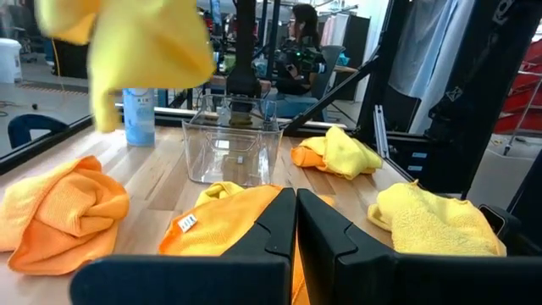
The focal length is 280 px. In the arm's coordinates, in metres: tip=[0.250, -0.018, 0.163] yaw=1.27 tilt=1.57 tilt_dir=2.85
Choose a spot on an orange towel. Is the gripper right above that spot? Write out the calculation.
Orange towel: pixel (64, 207)
Spot straight below the gripper: below the picture
Offset right in the picture ≈ -0.228 m
Offset up in the picture ≈ 0.161 m
Picture right, in the arm's axes = (cos(yaw), sin(yaw)) = (cos(1.27), sin(1.27)) = (0.296, 0.955)
Picture up, in the arm's axes = (-sin(yaw), cos(yaw)) = (-0.955, 0.296)
Move = offset right × picture right + offset up × picture up = -0.228 × (0.296, 0.955) + 0.161 × (-0.955, 0.296) = (-0.221, -0.170) m
New position = tip + move = (0.250, -0.018) + (-0.221, -0.170) = (0.029, -0.188) m
Distance to move = √((-0.221)² + (-0.170)²) = 0.279 m
Lined up (within 0.02 m)? 0.279 ≥ 0.02, so no
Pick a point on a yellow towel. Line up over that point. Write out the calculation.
Yellow towel: pixel (437, 224)
Spot straight below the gripper: below the picture
Offset right in the picture ≈ 0.193 m
Offset up in the picture ≈ 0.175 m
Picture right, in the arm's axes = (cos(yaw), sin(yaw)) = (cos(1.27), sin(1.27)) = (0.296, 0.955)
Picture up, in the arm's axes = (-sin(yaw), cos(yaw)) = (-0.955, 0.296)
Move = offset right × picture right + offset up × picture up = 0.193 × (0.296, 0.955) + 0.175 × (-0.955, 0.296) = (-0.110, 0.236) m
New position = tip + move = (0.250, -0.018) + (-0.110, 0.236) = (0.140, 0.218) m
Distance to move = √((-0.110)² + 0.236²) = 0.260 m
Lined up to begin with (within 0.02 m)? 0.260 ≥ 0.02, so no
